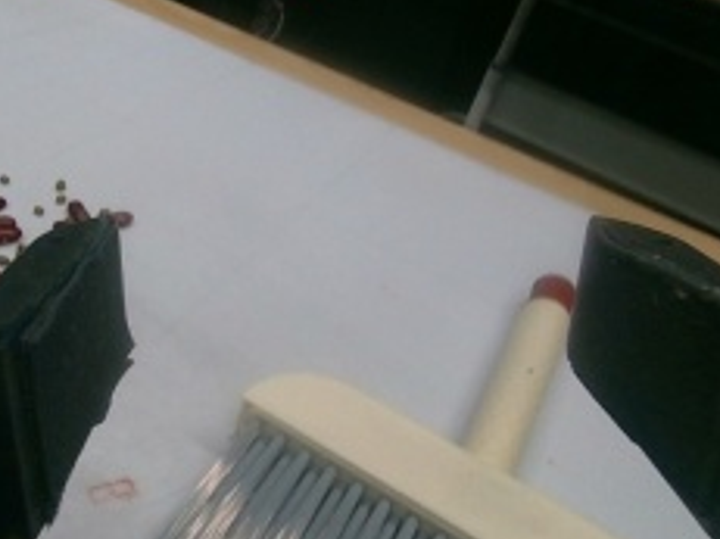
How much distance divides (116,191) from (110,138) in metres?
0.052

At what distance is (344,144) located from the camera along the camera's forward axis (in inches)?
17.32

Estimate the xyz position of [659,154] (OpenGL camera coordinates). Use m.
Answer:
(0.712, 0.278, -1.683)

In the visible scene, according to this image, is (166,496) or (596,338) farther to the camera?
(166,496)

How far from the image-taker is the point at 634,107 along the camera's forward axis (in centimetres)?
165.3

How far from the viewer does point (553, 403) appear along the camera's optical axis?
0.307m

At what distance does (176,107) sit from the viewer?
16.25 inches

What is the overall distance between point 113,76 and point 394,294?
240 mm

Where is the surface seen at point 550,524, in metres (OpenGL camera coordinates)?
(0.058, -0.079, -0.220)

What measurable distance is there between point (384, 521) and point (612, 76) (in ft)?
5.330

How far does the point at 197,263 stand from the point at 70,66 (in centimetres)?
20.2

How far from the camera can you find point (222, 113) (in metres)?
0.424

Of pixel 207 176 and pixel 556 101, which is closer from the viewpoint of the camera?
pixel 207 176

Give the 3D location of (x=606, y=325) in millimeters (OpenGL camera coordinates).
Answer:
(33, -7, -94)

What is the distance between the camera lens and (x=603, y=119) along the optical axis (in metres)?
1.689

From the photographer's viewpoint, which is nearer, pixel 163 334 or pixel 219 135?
pixel 163 334

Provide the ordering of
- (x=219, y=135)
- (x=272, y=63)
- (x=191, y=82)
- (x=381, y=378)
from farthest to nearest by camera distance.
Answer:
(x=272, y=63), (x=191, y=82), (x=219, y=135), (x=381, y=378)

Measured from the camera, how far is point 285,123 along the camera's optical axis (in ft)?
1.441

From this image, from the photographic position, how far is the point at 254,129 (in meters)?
0.421

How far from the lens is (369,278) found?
1.102 ft

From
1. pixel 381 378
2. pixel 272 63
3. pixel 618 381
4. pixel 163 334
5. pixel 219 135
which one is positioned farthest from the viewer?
pixel 272 63

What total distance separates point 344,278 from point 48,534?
177mm

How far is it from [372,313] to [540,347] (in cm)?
7.6
